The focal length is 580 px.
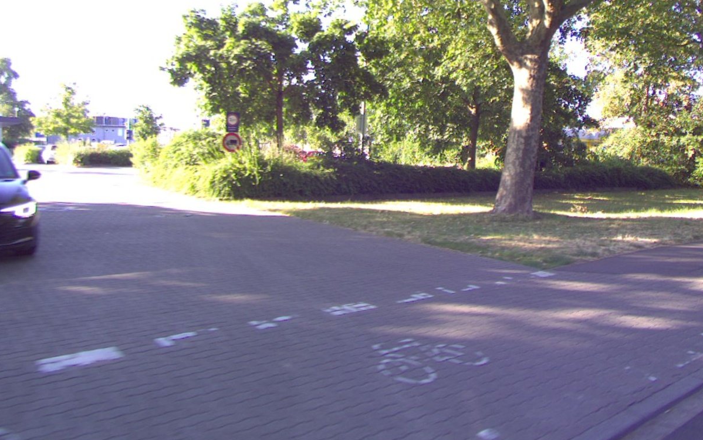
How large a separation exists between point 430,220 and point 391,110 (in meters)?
12.2

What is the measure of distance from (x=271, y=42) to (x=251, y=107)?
126 inches

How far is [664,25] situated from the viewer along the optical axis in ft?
72.1

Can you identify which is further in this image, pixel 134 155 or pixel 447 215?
pixel 134 155

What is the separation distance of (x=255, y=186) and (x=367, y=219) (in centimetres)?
597

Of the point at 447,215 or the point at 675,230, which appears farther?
the point at 447,215

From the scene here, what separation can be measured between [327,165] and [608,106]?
22.2 meters

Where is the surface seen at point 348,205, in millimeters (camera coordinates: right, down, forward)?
(-82, -384, 15615)

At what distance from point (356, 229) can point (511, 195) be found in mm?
5039

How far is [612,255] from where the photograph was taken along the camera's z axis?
8.85 meters

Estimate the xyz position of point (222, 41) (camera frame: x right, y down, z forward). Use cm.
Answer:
(-390, -520, 1747)

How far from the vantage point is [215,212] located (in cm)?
1320

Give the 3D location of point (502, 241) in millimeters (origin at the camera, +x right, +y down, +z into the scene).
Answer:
(2573, 342, 9906)

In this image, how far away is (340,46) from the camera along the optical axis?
1826cm

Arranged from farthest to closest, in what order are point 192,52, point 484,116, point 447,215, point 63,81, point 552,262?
point 63,81
point 484,116
point 192,52
point 447,215
point 552,262

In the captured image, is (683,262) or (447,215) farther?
(447,215)

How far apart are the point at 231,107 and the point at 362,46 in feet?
17.0

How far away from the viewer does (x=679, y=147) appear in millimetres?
34516

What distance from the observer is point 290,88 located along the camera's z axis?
813 inches

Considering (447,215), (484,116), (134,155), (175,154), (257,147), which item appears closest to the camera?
(447,215)

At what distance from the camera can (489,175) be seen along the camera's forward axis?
2328cm

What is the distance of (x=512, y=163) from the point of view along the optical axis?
14241mm

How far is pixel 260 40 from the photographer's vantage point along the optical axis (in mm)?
16918
